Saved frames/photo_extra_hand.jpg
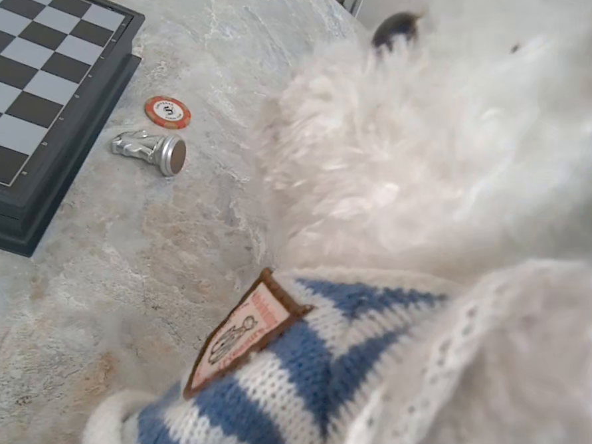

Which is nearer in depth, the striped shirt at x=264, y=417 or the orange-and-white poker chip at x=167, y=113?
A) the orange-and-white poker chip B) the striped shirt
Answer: B
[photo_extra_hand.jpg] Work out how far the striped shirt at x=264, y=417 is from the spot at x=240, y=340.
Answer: 21 mm
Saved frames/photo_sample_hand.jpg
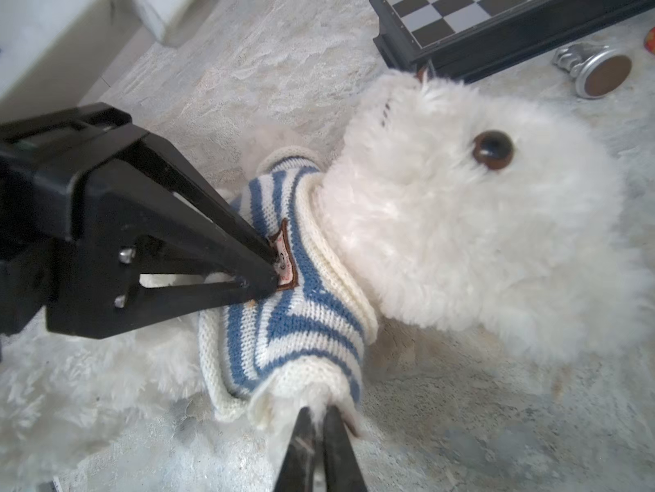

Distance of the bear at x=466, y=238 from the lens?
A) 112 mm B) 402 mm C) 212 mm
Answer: A
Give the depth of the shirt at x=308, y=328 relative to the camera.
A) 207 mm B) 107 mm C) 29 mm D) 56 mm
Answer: B
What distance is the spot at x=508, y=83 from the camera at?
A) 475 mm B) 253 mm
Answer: B
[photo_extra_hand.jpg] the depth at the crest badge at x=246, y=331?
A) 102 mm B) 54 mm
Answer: A
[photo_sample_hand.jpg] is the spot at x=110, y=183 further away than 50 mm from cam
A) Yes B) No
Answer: A
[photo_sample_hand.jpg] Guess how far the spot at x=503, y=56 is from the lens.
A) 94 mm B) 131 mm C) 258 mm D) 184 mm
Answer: C
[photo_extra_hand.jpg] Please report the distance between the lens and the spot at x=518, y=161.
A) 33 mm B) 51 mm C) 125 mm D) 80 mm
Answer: C
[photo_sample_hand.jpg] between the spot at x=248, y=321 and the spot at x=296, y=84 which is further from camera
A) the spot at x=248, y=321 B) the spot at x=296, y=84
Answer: B
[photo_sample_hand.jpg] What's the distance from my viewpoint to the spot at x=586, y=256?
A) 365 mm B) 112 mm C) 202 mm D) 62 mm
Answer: B
